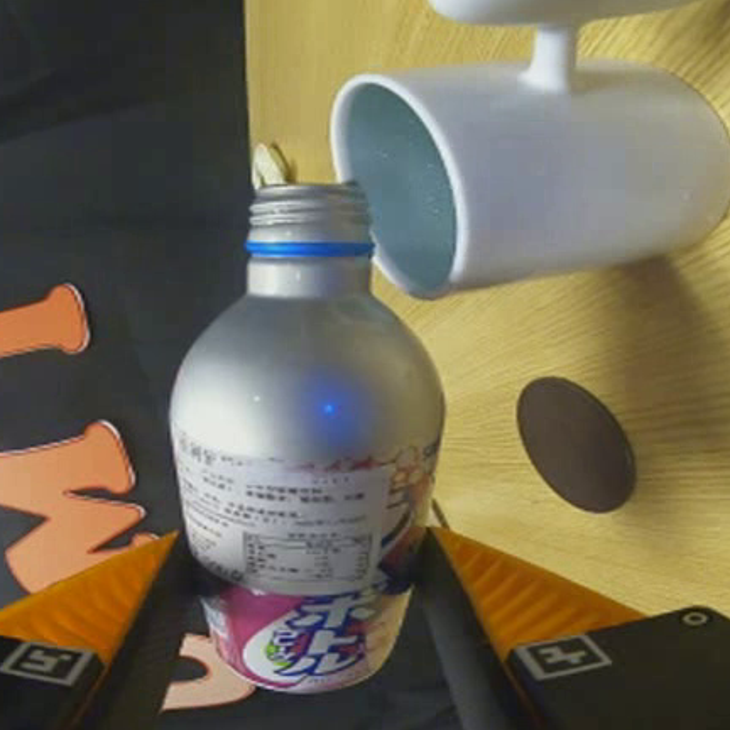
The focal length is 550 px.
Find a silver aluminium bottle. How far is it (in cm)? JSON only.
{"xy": [308, 406], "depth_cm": 10.1}
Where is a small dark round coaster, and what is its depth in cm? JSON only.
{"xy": [578, 445], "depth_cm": 20.3}
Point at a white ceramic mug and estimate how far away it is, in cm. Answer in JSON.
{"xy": [539, 169], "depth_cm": 8.7}
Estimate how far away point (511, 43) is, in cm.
15.5
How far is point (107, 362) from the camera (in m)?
0.742
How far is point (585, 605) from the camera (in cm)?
8.9
